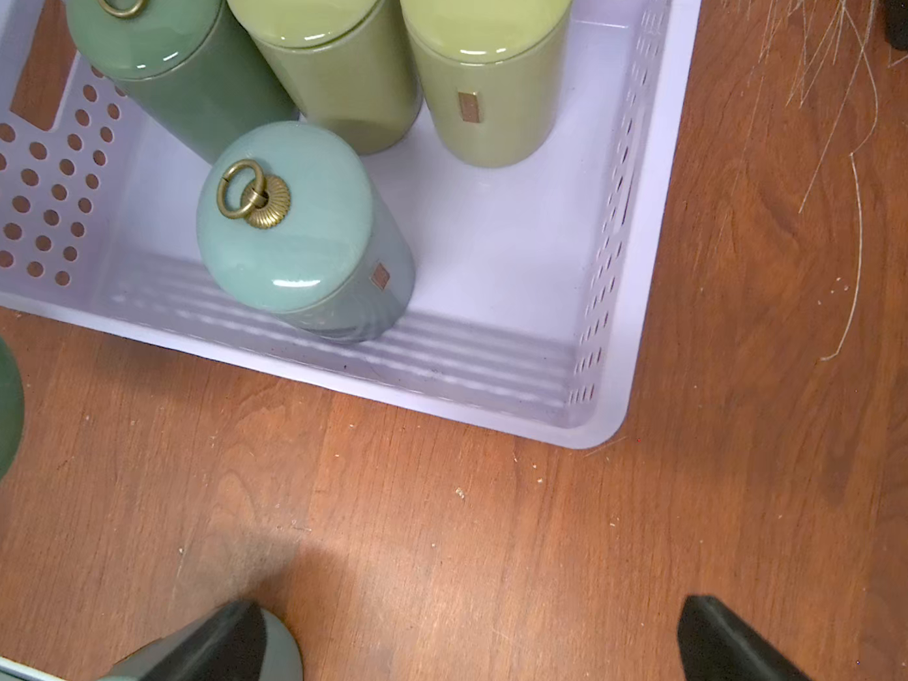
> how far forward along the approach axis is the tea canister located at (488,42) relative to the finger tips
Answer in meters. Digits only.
0.161
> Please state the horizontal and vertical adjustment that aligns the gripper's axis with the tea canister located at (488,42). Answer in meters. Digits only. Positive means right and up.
[0.003, 0.123]
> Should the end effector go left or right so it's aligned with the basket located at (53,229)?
left
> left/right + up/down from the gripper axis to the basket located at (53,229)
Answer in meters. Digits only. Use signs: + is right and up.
[-0.249, 0.046]
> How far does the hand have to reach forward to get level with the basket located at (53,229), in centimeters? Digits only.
20.0
